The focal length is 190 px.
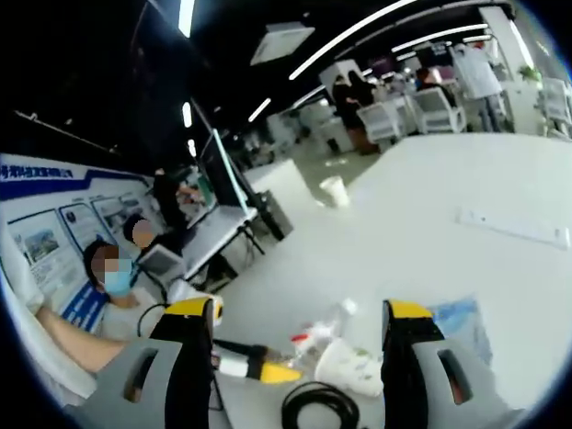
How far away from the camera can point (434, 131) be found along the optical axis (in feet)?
5.501

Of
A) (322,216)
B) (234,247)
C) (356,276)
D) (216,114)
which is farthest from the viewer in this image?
(216,114)

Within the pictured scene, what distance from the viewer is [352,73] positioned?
242.6cm

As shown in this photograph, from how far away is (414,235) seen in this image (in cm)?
34.2

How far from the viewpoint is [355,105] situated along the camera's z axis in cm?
265.9

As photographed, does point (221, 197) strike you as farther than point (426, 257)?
Yes

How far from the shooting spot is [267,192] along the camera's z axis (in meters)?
1.982

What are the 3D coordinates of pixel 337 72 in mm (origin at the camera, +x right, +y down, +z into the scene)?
(1206, -3458, 3659)

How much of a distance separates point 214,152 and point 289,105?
4626 mm

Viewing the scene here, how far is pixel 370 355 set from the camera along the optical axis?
0.166 metres

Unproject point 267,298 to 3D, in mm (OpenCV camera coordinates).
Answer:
(-46, 200, 434)

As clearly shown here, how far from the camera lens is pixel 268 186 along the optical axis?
1959mm

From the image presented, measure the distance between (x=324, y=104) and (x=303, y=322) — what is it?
200.09 inches

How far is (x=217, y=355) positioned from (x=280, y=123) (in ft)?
16.445

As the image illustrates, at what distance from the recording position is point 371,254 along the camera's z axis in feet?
1.238

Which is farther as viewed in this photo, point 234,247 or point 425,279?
point 234,247

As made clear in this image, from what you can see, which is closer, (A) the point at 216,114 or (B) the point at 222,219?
(B) the point at 222,219

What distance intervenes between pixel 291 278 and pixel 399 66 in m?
3.608

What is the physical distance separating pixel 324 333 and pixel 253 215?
0.358m

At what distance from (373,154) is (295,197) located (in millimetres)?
1886

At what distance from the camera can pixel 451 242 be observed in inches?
10.49

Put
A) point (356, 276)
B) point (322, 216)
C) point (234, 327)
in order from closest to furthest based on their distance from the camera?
point (356, 276) < point (234, 327) < point (322, 216)

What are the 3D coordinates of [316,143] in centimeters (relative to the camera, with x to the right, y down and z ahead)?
(77.8, -182.0, 472.5)
